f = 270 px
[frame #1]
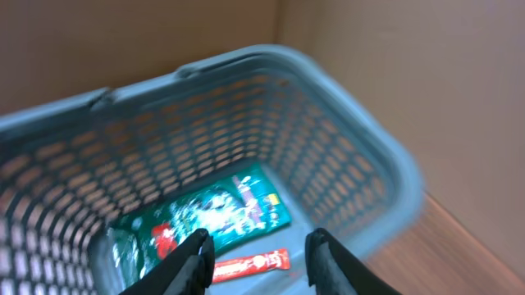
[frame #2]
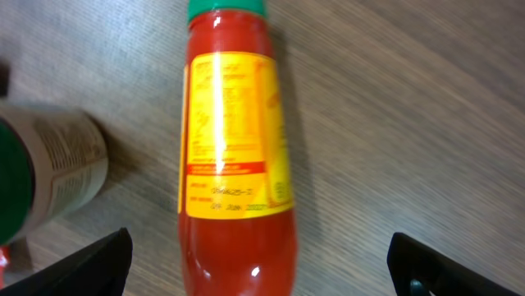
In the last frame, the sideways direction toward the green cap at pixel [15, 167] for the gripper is left.
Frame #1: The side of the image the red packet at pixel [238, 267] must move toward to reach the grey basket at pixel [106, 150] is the left.
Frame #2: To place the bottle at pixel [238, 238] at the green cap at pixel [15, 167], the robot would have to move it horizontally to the left in the image.
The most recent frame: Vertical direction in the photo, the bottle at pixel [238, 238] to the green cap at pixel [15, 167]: up.
